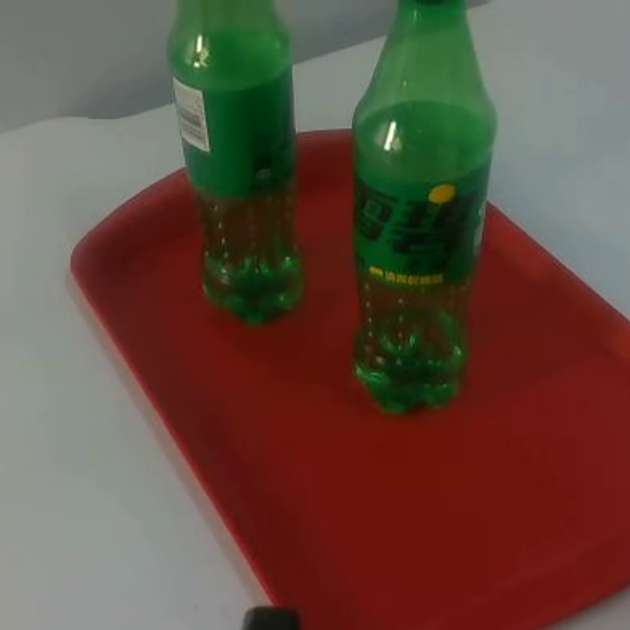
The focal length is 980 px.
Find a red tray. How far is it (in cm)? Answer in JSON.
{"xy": [426, 537], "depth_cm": 48.0}
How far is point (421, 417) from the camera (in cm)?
53.3
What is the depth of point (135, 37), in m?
0.740
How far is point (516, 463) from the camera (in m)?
0.509
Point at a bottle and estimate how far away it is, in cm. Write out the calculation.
Location: (423, 116)
Edges: (355, 206), (484, 206)
Apparent size = 484 - 355 = 129 px
Actual size ≈ 5.7 cm
Distance = focal length × actual size / apparent size = 980 × 5.7 / 129 = 43.3 cm
